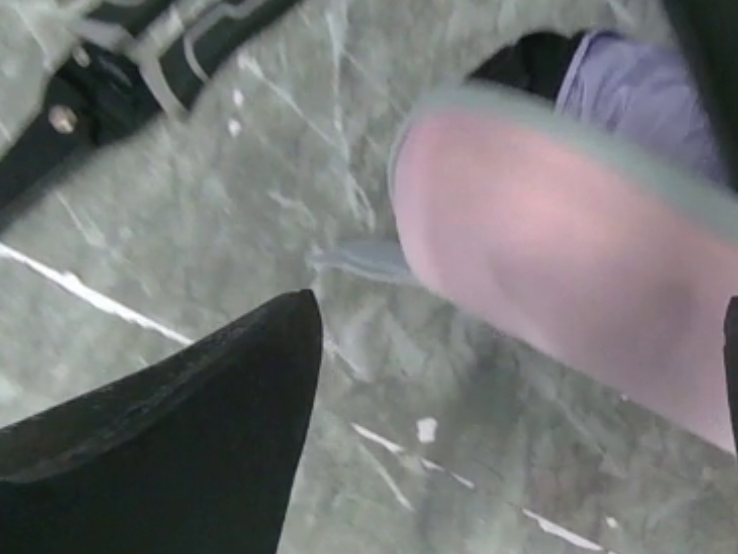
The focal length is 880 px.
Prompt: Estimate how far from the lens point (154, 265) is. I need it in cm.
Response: 30

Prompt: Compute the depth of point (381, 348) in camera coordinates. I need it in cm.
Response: 28

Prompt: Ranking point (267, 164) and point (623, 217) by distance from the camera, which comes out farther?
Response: point (267, 164)

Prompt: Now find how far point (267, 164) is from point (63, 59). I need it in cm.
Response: 8

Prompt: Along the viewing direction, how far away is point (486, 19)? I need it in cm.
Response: 30

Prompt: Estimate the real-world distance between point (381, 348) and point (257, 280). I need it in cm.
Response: 5

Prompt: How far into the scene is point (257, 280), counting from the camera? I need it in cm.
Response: 29

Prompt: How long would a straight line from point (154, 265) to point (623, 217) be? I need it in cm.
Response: 18

